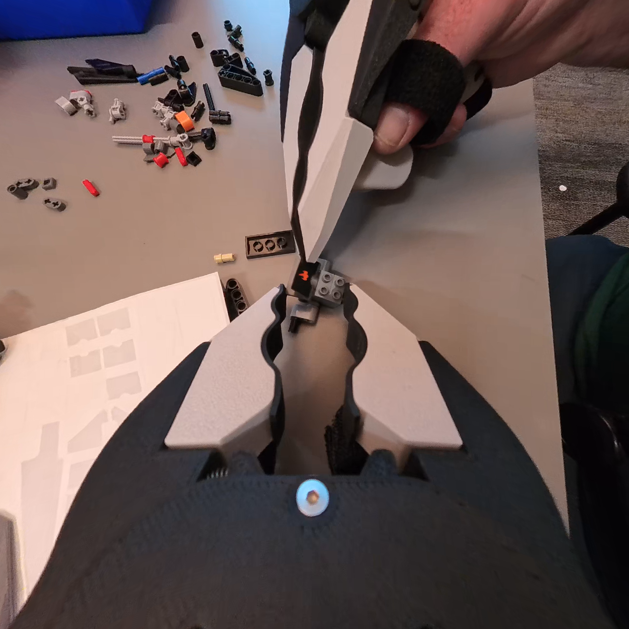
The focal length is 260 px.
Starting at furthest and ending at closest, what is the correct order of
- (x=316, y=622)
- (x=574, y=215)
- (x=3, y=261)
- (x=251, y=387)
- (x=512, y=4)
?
(x=574, y=215) > (x=3, y=261) > (x=512, y=4) > (x=251, y=387) > (x=316, y=622)

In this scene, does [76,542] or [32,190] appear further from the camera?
[32,190]

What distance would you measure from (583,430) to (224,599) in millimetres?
184

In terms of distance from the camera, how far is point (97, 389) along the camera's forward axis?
0.153m

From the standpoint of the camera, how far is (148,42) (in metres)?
0.245

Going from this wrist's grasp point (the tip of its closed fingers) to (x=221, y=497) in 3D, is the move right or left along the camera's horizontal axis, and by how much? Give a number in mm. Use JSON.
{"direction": "left", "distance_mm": 18}

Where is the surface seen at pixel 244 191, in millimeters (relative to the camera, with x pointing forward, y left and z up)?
(191, 51, 89)

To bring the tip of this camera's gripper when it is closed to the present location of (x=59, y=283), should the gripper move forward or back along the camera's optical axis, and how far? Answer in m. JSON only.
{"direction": "forward", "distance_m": 0.026}

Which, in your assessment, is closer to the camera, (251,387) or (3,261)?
(251,387)

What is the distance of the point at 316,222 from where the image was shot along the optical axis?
0.421ft

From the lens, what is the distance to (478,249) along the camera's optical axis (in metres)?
0.168

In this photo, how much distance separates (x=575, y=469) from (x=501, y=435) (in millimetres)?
140

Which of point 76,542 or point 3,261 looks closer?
point 76,542

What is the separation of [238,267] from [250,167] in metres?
0.083

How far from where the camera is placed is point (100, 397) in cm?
15.2

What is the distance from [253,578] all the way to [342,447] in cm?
10.6

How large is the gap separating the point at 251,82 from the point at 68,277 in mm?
201

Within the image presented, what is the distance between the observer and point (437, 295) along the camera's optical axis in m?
0.161

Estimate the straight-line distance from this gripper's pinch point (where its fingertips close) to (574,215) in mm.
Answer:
1341

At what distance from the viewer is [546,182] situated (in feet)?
3.409

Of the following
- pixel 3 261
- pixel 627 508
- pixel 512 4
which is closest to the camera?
pixel 512 4

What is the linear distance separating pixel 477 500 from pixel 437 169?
0.201m

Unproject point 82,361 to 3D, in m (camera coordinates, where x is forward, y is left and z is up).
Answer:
(0.158, 0.139, -0.028)

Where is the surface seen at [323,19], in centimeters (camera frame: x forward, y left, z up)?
(12.2, -0.4, 13.7)

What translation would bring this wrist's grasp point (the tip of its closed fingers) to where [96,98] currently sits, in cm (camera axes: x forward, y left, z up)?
(7.6, 18.8, 17.1)

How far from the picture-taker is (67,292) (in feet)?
0.575

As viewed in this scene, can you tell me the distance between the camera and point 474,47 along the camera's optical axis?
10.7 cm
